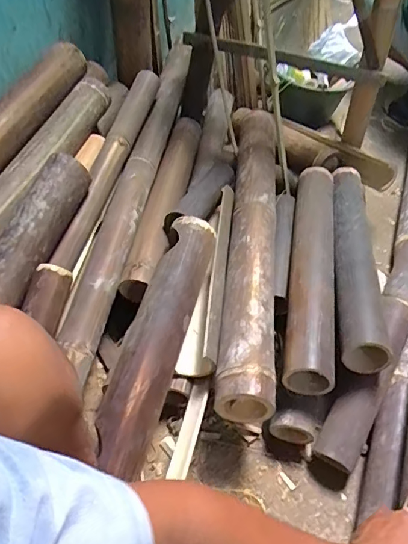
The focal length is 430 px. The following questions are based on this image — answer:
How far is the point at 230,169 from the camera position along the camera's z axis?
960 millimetres

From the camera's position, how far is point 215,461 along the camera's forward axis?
67.1 cm

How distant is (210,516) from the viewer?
313 mm

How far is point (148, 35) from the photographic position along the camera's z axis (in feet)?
3.510

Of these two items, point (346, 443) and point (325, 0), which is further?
point (325, 0)

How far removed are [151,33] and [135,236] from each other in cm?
60.3

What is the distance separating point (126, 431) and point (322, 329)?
1.083 ft

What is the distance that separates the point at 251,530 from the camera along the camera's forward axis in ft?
1.082

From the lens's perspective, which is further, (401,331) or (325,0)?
(325,0)

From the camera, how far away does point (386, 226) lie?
102.7 cm

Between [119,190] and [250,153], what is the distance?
30.6cm

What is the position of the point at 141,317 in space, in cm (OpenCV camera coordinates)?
(-9.3, 6.8, 65.1)

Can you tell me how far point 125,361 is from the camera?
61.3 centimetres

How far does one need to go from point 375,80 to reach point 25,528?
38.52 inches

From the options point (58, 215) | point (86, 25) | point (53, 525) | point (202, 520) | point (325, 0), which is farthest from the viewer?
point (325, 0)

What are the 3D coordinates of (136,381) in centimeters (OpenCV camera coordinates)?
(-9.0, 14.8, 58.5)

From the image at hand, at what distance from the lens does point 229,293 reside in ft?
2.335

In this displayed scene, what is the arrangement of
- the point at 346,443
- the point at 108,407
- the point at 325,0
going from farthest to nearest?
the point at 325,0 → the point at 346,443 → the point at 108,407

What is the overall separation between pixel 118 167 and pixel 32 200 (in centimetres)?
21.7

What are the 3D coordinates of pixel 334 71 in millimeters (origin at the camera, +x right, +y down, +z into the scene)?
(361, -554, 1199)

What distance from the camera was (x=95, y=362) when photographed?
763 millimetres

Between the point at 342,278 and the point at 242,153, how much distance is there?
1.282 ft

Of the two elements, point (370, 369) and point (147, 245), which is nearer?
point (370, 369)
